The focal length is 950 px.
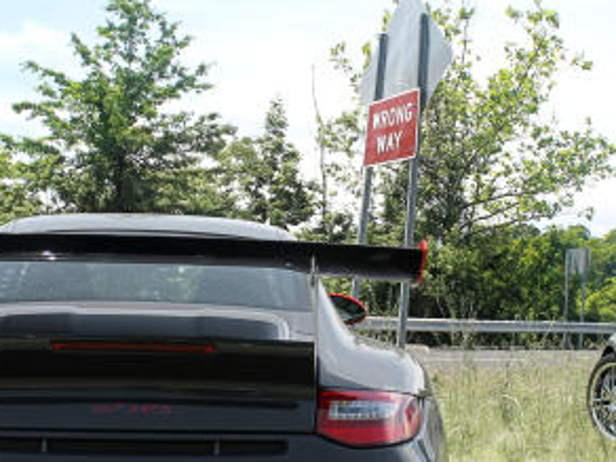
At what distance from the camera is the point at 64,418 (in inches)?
97.0

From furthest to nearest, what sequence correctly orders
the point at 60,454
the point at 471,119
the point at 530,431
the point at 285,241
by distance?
the point at 471,119 → the point at 530,431 → the point at 285,241 → the point at 60,454

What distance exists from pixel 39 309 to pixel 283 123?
5711 cm

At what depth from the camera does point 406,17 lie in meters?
7.20

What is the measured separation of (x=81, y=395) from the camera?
8.19 ft

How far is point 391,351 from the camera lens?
3.20 metres

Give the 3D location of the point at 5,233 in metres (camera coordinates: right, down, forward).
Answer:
(-1.04, 0.01, 3.27)

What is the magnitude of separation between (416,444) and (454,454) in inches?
145

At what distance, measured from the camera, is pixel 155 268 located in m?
3.27

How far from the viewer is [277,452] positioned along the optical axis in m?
2.51

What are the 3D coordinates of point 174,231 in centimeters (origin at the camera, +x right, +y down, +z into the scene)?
(-54, 0, 380)

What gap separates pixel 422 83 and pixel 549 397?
9.72 feet

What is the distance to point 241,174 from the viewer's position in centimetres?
5669

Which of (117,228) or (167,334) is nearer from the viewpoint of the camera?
(167,334)

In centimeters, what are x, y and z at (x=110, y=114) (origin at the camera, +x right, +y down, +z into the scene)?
(-744, -438, 3587)

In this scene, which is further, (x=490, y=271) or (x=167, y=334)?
(x=490, y=271)

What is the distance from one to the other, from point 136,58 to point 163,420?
36.8 m

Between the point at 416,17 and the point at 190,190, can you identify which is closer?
the point at 416,17

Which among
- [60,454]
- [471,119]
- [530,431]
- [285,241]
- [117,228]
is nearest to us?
[60,454]

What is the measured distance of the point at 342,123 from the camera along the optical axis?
35.4 metres

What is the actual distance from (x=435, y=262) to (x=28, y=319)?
30.8 metres

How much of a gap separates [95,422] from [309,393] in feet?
1.87

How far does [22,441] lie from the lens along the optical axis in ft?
8.03
